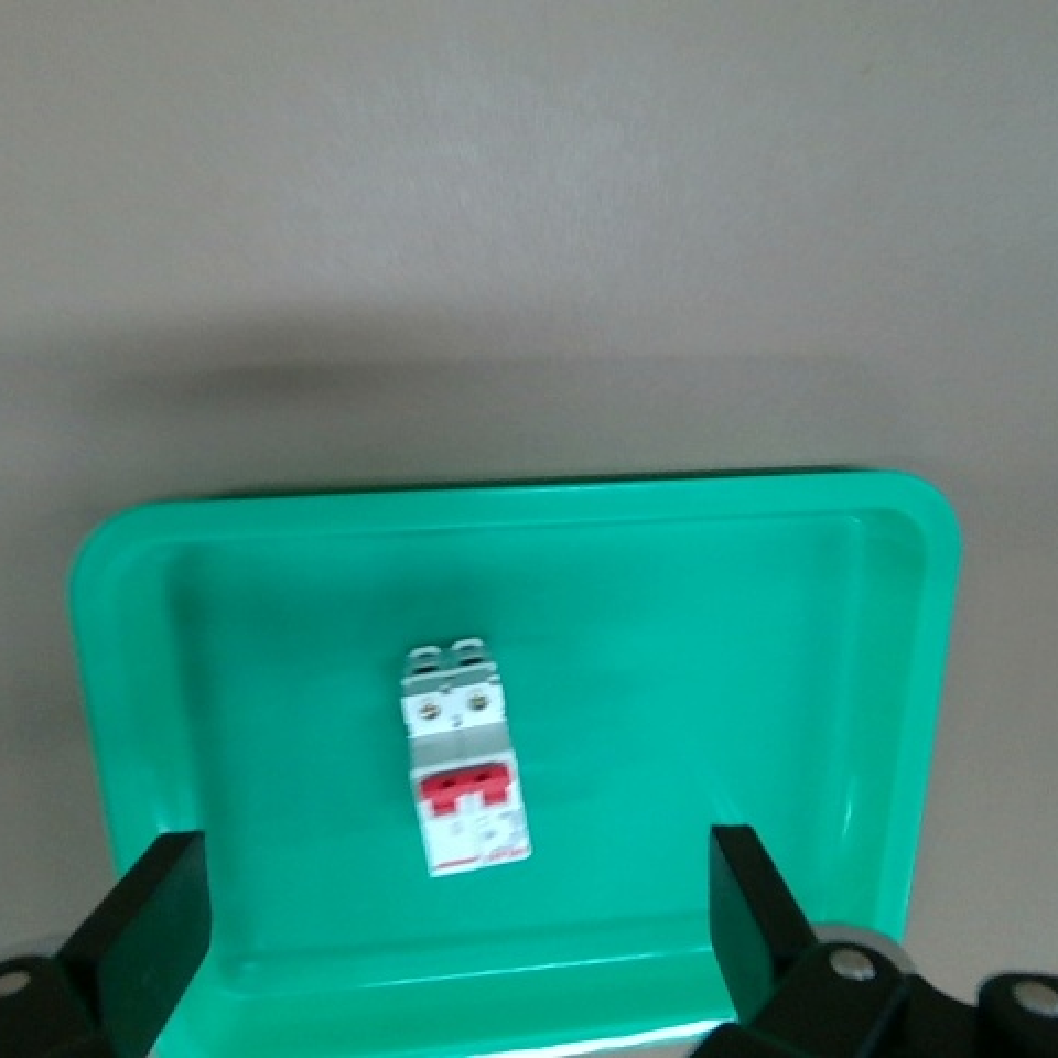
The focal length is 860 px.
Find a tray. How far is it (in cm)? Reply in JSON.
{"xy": [137, 571], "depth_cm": 30.3}
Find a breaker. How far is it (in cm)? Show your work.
Pixel: (461, 761)
Endpoints: (443, 648), (480, 867)
Span in the image = sqrt((480 - 443)^2 + (867 - 648)^2) = 222 px
Real span ≈ 8.2 cm
Depth = focal length * real span / span in the image = 860 * 8.2 / 222 = 31.8 cm
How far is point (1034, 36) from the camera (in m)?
0.30
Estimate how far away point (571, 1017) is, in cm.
38.3
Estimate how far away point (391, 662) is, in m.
0.34
